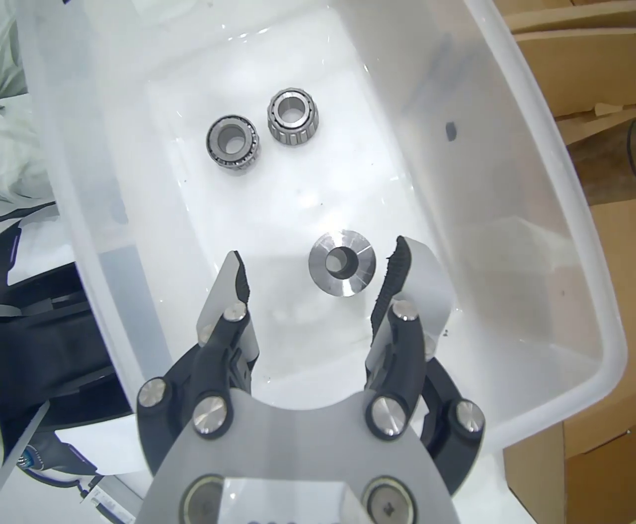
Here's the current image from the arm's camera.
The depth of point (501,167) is 10.4 cm.
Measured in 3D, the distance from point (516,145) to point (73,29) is 24.5 cm.
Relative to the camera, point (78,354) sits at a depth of 43.6 cm.
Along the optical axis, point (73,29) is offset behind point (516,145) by 2.9 cm.
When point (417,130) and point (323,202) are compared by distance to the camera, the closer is point (417,130).
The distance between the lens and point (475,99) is 10.2 cm.
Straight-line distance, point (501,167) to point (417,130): 6.6 cm.
